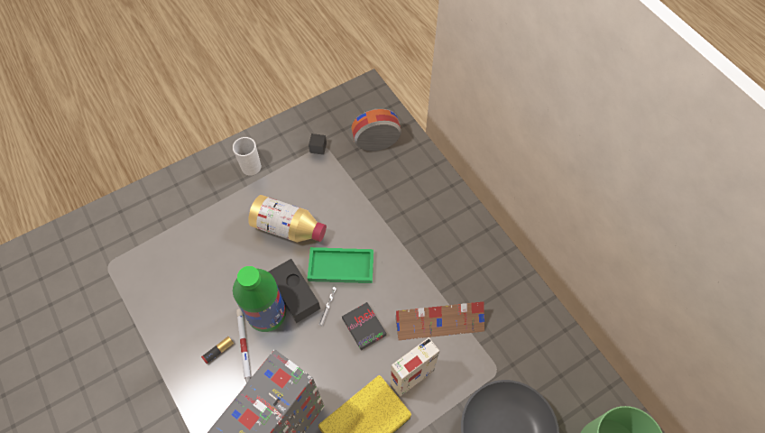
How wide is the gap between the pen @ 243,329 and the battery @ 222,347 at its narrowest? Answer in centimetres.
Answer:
0.9
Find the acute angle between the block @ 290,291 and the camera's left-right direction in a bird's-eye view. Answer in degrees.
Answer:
57
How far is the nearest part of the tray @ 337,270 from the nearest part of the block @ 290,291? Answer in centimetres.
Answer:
0.6
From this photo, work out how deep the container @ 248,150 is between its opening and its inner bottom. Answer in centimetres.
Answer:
6.1
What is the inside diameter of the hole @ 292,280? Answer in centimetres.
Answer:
2.2
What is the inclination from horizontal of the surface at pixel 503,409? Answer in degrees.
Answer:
3
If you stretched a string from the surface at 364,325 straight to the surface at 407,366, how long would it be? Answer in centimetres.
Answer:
14.5
